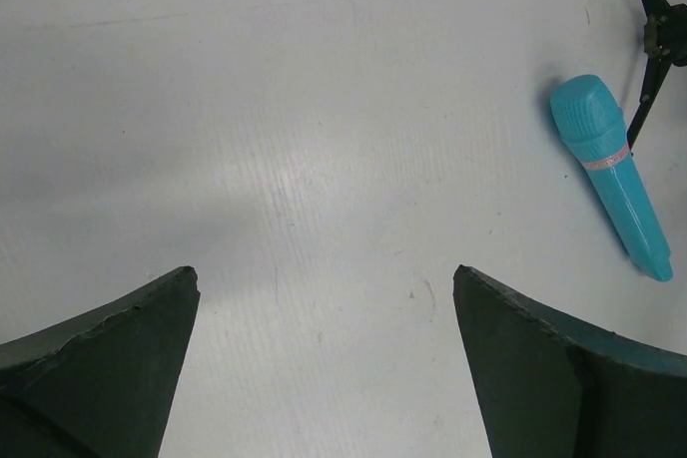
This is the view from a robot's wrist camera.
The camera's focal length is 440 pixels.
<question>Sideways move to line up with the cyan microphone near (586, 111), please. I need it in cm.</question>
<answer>It's 19.1 centimetres right.</answer>
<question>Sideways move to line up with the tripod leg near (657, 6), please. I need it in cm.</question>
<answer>It's 27.0 centimetres right.</answer>
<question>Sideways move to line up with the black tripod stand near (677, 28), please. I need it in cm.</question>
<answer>It's 28.5 centimetres right.</answer>
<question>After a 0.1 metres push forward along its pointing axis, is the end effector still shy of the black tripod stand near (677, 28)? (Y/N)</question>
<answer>Y</answer>
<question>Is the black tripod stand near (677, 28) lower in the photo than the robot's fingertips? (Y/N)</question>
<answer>N.</answer>
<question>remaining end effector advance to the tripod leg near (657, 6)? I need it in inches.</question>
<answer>Around 11.2 inches forward.</answer>
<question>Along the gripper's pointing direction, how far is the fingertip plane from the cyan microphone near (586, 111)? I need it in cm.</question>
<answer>Around 19.0 centimetres to go.</answer>
